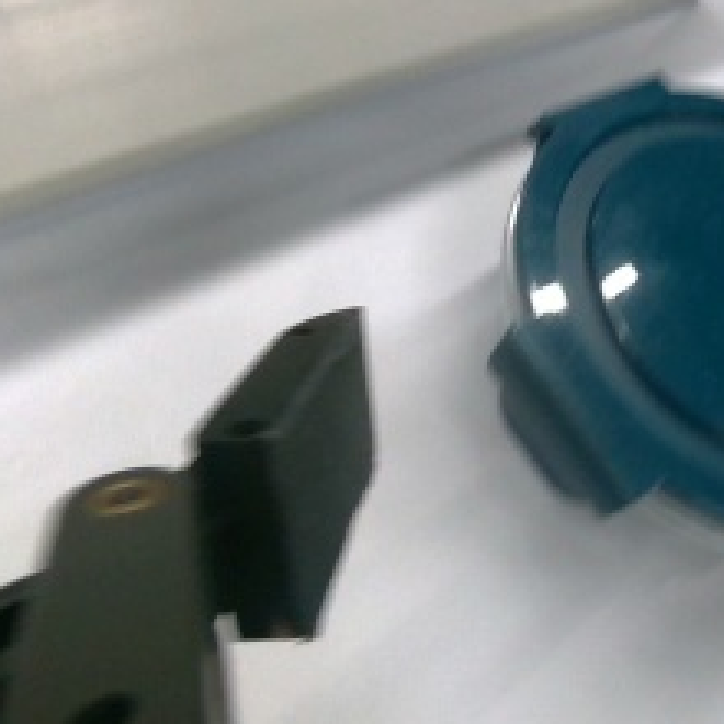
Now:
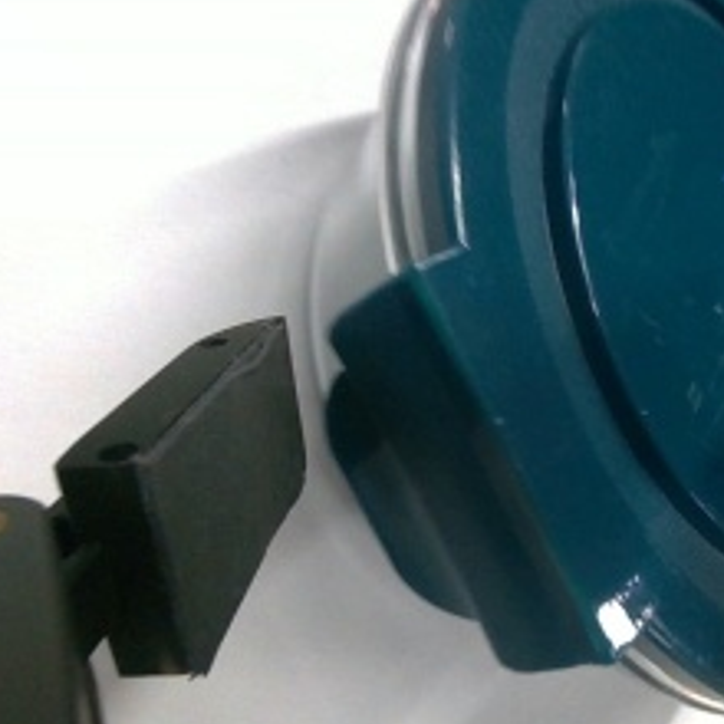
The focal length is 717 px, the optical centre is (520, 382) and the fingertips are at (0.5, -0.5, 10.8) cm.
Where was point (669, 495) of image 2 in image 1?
[698, 435]
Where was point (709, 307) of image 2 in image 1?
out of view
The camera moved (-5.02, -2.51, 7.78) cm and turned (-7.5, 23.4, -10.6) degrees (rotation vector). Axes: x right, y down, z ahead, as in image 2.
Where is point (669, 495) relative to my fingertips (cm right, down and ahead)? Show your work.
Match in image 1: (698, 435)
Lens distortion: small
Corrected for the turn = (698, 435) rotated by (7.5, -23.4, 10.6) degrees = (398, 344)
Parallax in x = 398 − 669 = -271 px
Pixels from centre = 398 − 520 = -122 px
Depth = (focal length × move right − pixels from centre × move ahead) ÷ parallax = (717 × (-5.02) − (-122) × 7.78) ÷ (-271) = (-3599.34 − (-949.16)) ÷ (-271) = -2650.18 ÷ (-271) = 9.8 cm
Right of the camera = (x − centre x) × depth ÷ focal length = (669 − 520) × 9.8 ÷ 717 = 2.0 cm
Down from the camera = (y − centre y) × depth ÷ focal length = (495 − 382) × 9.8 ÷ 717 = 1.5 cm
From the fingertips = (right, down, depth) − fingertips = (2.0, 1.5, 9.8) − (0.5, -0.5, 10.8) = (1.5, 2.0, -1.0) cm
Between the fingers? maybe
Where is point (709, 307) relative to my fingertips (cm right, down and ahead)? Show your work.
Match in image 1: out of view, so can't triangulate
Estimated depth ≈ 11.6 cm
Right of the camera = (x − centre x) × depth ÷ focal length = (709 − 520) × 11.6 ÷ 717 = 3.1 cm
Down from the camera = (y − centre y) × depth ÷ focal length = (307 − 382) × 11.6 ÷ 717 = -1.2 cm
From the fingertips = (right, down, depth) − fingertips = (3.1, -1.2, 11.6) − (0.5, -0.5, 10.8) = (2.6, -0.7, 0.8) cm
Between the fingers? maybe
